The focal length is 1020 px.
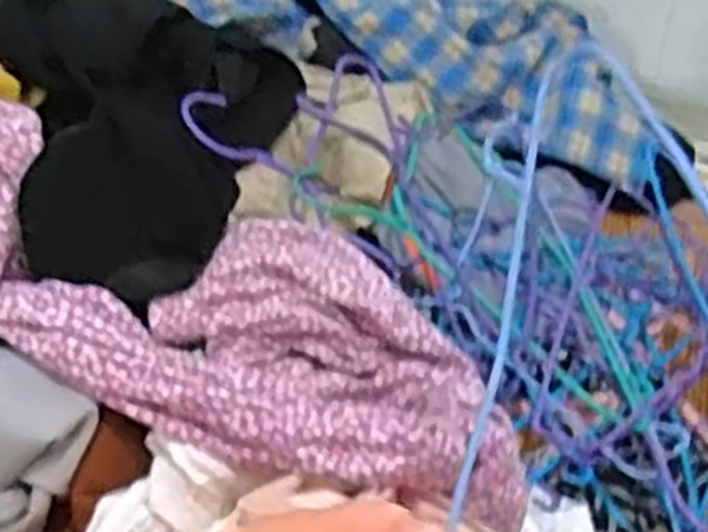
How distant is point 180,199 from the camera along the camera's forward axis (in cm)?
71.7

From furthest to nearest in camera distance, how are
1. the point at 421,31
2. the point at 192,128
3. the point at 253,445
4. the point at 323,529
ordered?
the point at 421,31, the point at 192,128, the point at 253,445, the point at 323,529

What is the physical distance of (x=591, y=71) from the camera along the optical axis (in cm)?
116.9

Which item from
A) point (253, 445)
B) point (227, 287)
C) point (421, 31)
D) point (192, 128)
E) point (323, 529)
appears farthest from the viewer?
point (421, 31)

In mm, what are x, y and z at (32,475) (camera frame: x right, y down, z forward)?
(-189, 124, 611)

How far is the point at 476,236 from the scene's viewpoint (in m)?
0.928

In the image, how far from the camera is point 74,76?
0.766 meters

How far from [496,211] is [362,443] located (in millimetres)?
430

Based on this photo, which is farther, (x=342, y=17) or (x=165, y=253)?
(x=342, y=17)

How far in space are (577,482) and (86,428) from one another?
36.3cm

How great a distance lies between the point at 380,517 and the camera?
31.0 cm

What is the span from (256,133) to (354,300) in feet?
0.812

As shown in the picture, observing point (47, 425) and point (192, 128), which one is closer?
point (47, 425)

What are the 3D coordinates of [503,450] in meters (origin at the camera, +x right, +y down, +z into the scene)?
(0.091, 0.112, 0.610)

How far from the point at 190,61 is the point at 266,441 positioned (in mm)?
354

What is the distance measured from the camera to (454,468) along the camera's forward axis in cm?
59.8

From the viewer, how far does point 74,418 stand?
2.024 feet

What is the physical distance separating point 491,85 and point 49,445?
685mm

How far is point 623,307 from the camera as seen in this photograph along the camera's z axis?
0.945m

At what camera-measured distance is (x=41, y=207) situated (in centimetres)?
68.2

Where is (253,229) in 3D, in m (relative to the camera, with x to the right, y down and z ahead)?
(-0.071, -0.025, 0.745)

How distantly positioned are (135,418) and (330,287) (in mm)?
160

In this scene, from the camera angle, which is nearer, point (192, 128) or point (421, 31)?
point (192, 128)
